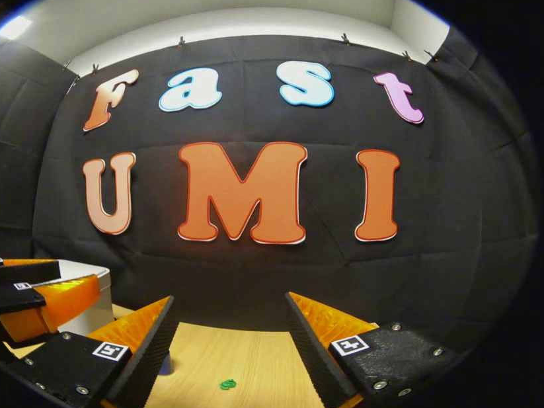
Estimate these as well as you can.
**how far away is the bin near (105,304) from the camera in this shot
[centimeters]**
About 34.2 cm

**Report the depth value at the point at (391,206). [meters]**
About 0.595 m

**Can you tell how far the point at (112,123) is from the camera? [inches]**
About 22.3 in

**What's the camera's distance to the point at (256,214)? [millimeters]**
About 565 mm

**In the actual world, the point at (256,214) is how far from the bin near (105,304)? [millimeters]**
About 493 mm

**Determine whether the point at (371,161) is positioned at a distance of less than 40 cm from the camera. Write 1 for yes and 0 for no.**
0

